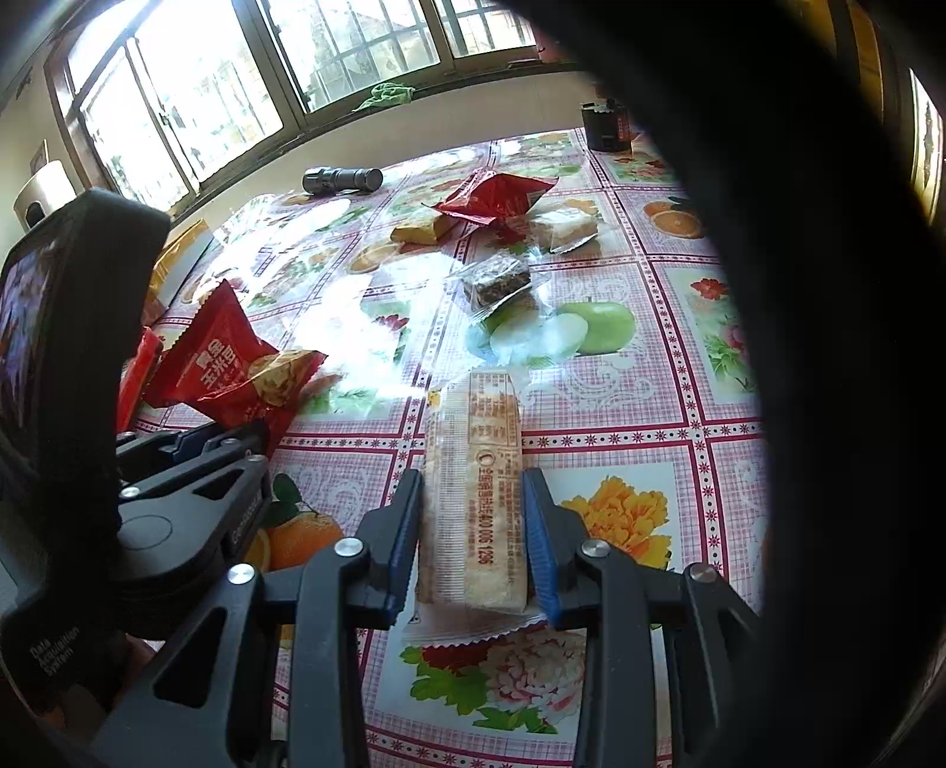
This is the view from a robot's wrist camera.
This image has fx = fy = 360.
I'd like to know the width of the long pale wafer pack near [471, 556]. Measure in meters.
0.030 meters.

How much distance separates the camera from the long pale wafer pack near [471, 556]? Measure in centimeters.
9.5 centimeters.

